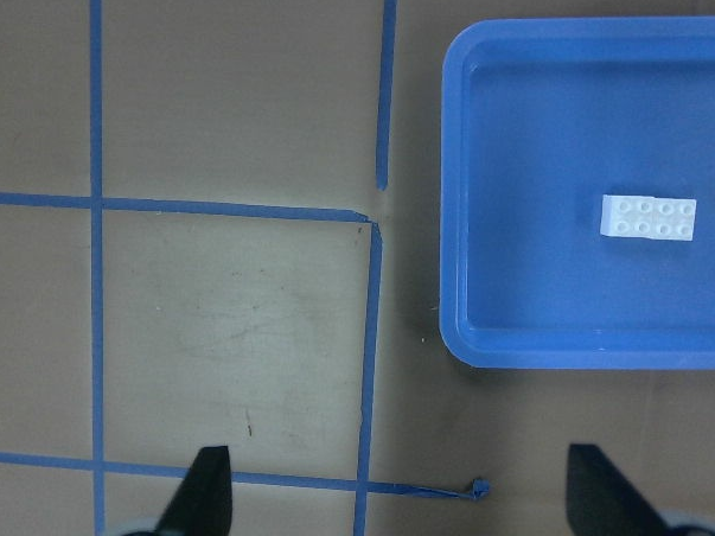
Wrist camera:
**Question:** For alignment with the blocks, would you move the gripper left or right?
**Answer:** right

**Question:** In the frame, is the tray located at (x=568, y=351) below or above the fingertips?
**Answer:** above

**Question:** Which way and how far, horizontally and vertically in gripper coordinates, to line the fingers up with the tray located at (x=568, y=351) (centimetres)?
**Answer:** 15.5 right, 5.0 down

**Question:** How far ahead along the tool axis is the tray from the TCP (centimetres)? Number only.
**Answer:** 27.3

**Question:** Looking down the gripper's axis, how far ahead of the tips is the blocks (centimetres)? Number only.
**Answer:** 27.3

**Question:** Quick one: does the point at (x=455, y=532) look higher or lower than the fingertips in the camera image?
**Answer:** lower

